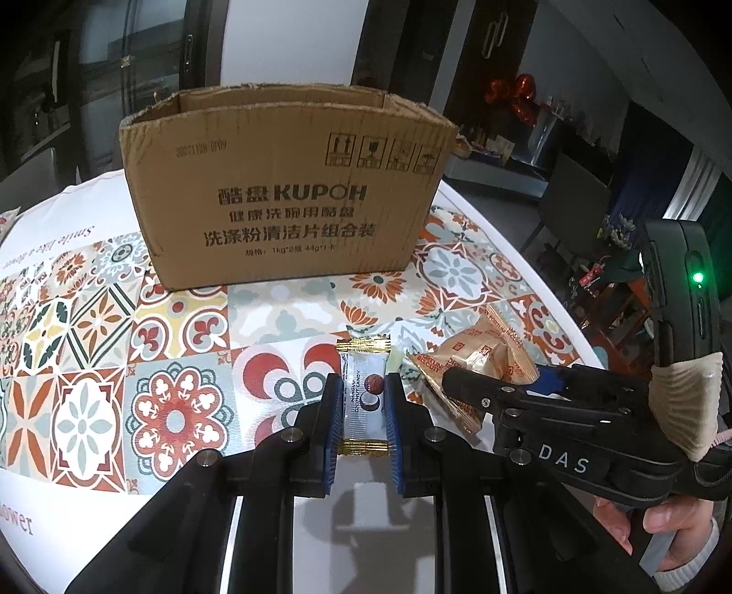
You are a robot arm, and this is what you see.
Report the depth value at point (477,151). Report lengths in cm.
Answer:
I'd estimate 190.5 centimetres.
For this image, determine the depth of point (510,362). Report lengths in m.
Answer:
0.166 metres.
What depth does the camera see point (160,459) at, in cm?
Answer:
It's 12.5 centimetres away.
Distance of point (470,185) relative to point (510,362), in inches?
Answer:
About 100.4 inches.
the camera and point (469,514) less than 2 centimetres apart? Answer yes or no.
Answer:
No.
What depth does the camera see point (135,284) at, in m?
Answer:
It's 0.206 metres away.
